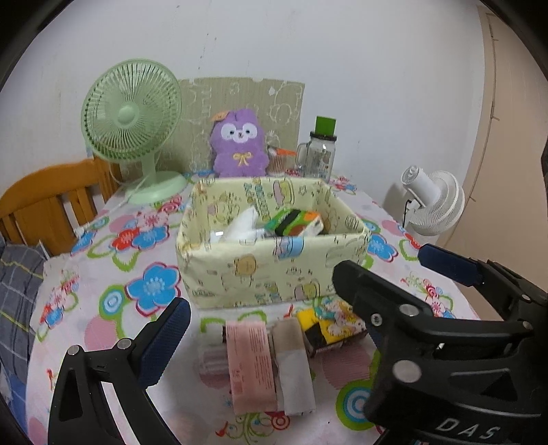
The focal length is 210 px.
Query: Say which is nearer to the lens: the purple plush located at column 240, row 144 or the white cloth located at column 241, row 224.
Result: The white cloth.
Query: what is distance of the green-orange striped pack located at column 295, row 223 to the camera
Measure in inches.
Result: 11.0 in.
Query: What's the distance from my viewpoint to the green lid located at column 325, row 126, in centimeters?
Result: 46.0 cm.
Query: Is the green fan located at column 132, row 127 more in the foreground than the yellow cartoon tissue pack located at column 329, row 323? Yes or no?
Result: No.
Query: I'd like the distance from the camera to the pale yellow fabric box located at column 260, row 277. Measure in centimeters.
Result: 19.6 cm.
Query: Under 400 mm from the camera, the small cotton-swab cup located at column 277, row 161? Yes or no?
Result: No.
